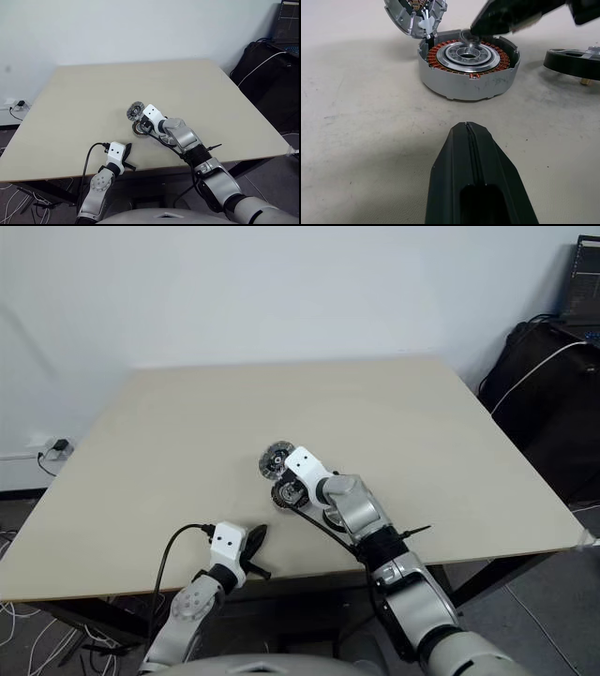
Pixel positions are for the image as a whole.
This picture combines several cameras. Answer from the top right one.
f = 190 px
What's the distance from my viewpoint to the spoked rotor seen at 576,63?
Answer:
149 millimetres
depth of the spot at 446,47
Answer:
176 millimetres
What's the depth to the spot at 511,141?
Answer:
127 millimetres
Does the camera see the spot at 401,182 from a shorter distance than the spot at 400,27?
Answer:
yes
